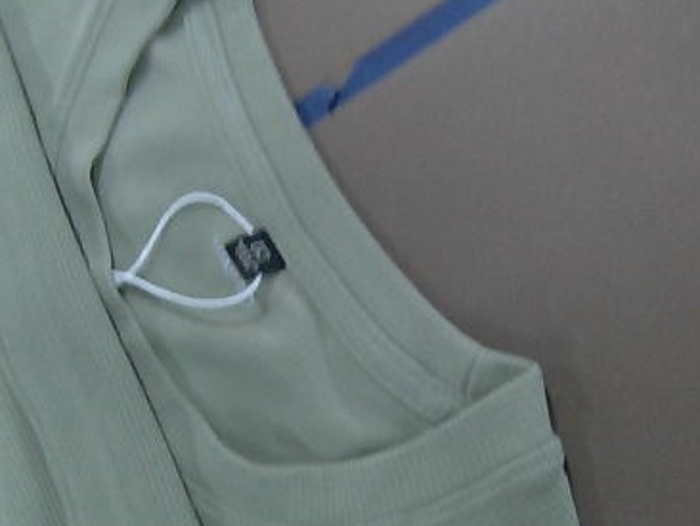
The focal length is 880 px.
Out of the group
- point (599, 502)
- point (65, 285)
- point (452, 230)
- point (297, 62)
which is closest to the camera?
point (599, 502)

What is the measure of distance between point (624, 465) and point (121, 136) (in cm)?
19.3

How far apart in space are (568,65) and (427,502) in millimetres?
130

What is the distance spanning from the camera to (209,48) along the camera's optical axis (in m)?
0.295

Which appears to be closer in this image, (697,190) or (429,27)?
(697,190)

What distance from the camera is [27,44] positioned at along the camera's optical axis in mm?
328

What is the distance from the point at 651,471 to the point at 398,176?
0.358ft

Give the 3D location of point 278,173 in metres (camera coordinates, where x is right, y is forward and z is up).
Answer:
(-0.022, 0.276, 0.028)

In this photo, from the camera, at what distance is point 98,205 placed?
305 millimetres

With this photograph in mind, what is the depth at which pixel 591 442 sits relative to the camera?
9.19 inches

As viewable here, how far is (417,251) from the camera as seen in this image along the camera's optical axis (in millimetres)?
258

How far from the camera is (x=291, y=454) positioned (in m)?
0.267

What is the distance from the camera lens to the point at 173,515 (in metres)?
0.280

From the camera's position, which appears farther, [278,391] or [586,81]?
[278,391]

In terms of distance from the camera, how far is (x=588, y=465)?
233 mm

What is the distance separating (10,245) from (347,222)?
0.130 m

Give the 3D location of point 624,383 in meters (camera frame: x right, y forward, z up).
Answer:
(0.074, 0.233, -0.032)

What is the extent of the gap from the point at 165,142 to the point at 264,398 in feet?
0.301

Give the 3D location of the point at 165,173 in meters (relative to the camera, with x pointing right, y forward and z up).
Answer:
(-0.060, 0.296, 0.029)

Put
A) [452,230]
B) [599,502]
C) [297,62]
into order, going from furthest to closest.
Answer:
[297,62], [452,230], [599,502]

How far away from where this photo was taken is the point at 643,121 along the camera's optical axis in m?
0.241

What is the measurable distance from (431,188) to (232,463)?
0.105 meters

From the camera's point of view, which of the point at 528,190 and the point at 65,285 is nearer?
the point at 528,190
